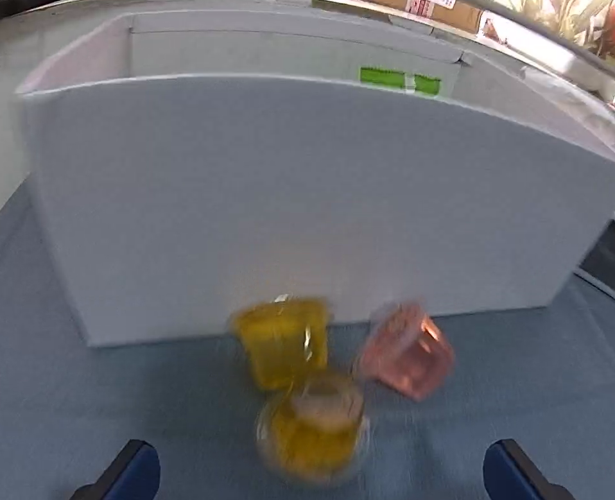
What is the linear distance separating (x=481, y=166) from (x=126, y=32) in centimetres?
25.3

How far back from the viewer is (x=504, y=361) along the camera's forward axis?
195 millimetres

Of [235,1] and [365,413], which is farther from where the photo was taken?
[235,1]

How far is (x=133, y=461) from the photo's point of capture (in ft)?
0.280

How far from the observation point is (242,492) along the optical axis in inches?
4.91

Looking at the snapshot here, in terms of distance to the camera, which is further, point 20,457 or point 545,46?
point 545,46

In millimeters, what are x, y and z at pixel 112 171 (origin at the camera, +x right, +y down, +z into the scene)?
(-61, -27, 113)

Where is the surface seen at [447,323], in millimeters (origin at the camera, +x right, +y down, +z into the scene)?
(78, 39, 209)

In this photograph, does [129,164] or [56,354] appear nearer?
[129,164]

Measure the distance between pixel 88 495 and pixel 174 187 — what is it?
0.093m

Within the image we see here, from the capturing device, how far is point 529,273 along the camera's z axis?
20.4 cm

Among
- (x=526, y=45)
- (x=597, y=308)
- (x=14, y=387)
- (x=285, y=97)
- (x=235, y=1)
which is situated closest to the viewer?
(x=285, y=97)

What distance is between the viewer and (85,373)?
0.150m

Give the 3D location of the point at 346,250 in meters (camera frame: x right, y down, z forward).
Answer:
(0.016, 0.000, 0.160)

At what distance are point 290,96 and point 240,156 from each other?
0.025 metres

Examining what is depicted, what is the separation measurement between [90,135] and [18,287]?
0.134 metres

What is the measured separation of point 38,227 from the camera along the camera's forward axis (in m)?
0.218

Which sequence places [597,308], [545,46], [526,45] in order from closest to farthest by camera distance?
[597,308]
[545,46]
[526,45]

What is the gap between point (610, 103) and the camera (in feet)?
1.661

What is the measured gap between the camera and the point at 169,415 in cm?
14.4

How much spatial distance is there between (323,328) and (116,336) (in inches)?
3.69

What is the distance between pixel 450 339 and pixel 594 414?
10.6 cm

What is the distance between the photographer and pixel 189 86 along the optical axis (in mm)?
103
